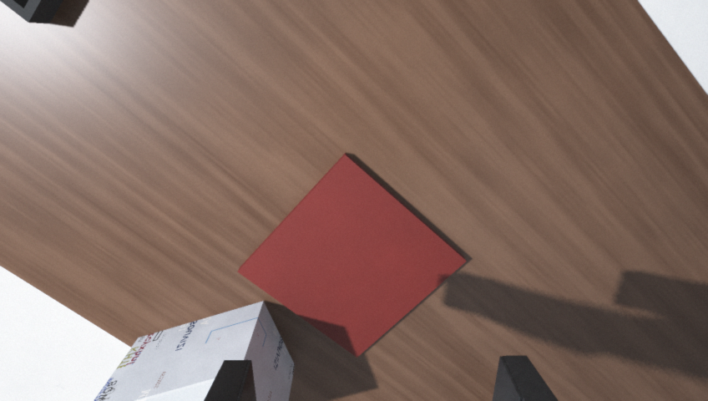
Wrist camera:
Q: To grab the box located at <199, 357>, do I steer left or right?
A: left
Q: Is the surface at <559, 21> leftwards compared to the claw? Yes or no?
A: no
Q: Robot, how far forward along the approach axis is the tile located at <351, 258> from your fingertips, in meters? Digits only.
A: 0.092
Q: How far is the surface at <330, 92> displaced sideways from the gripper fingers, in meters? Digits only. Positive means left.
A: +0.017
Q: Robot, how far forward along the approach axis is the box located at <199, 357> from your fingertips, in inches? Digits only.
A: 2.3
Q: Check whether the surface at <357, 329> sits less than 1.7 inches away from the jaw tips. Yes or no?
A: no
